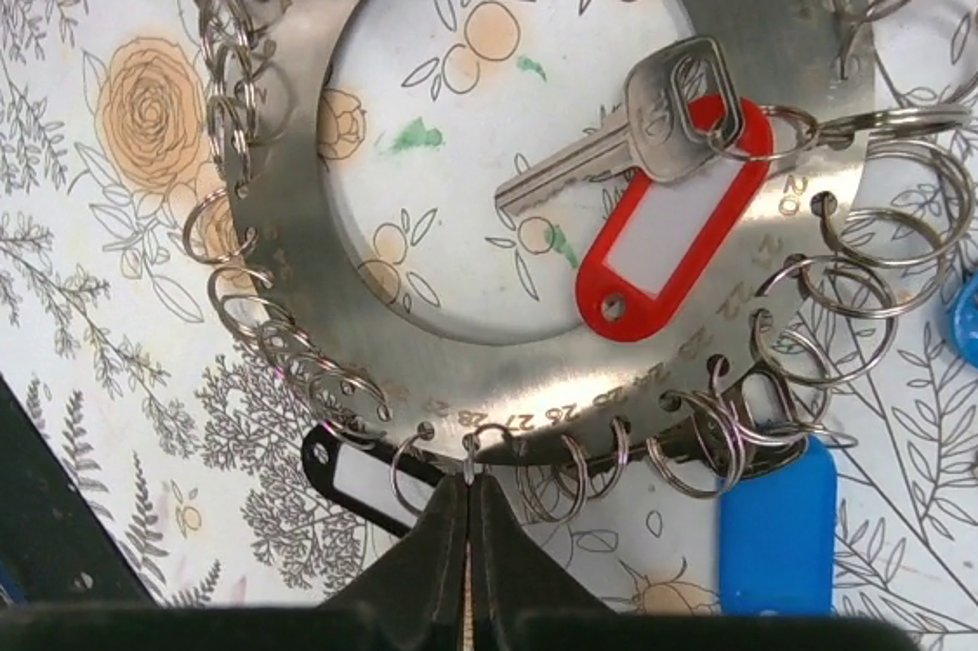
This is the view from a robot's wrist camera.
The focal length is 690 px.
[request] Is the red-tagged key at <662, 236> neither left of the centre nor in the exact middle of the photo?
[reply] yes
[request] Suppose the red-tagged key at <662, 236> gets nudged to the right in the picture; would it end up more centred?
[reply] no
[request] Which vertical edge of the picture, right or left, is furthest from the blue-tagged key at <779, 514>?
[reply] left
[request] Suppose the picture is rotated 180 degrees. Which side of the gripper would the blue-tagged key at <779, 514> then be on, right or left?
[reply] left
